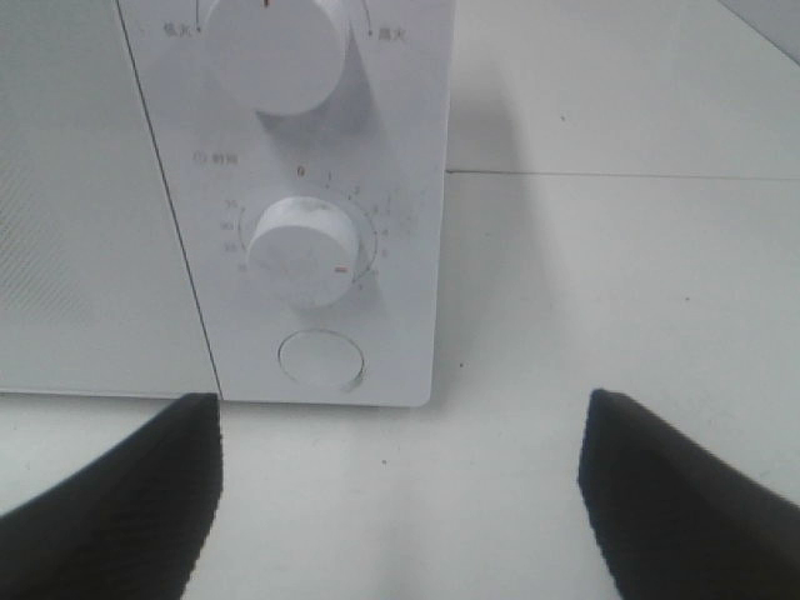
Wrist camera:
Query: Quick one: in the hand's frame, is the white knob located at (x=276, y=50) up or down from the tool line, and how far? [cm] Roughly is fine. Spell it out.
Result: up: seven centimetres
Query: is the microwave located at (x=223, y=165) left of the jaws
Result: yes
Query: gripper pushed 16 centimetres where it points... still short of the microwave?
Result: no
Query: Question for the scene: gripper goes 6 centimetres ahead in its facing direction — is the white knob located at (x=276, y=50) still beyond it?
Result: yes
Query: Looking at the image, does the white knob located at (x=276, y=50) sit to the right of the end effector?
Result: no
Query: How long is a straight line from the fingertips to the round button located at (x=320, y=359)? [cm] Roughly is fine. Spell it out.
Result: fourteen centimetres
